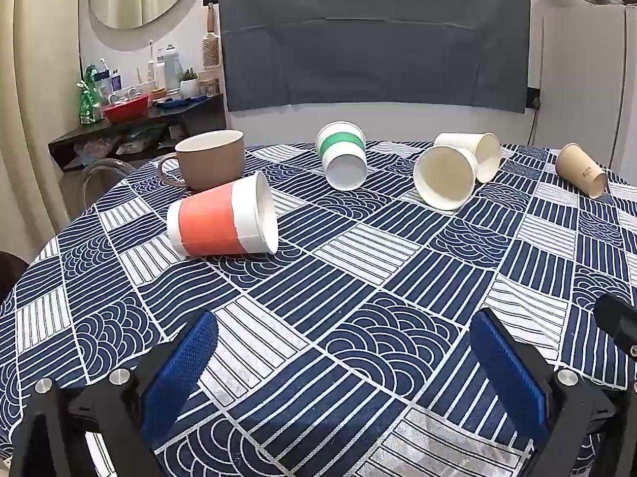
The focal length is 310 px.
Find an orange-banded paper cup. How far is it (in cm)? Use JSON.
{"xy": [221, 223], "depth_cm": 24.3}
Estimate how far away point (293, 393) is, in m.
0.16
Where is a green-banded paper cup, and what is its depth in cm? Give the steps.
Pixel: (342, 162)
Edges: (319, 158), (366, 154)
Size in the image = √((366 − 319)² + (158 − 154)²) = 47 px
Real size ≈ 5.9 cm
Depth = focal length × real size / size in the image = 310 × 5.9 / 47 = 38.9 cm
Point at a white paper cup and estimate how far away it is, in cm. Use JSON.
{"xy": [445, 180], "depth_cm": 35.2}
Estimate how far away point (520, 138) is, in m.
1.12
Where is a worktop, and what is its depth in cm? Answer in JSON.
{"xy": [536, 259], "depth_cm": 26.5}
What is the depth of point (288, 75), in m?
1.00
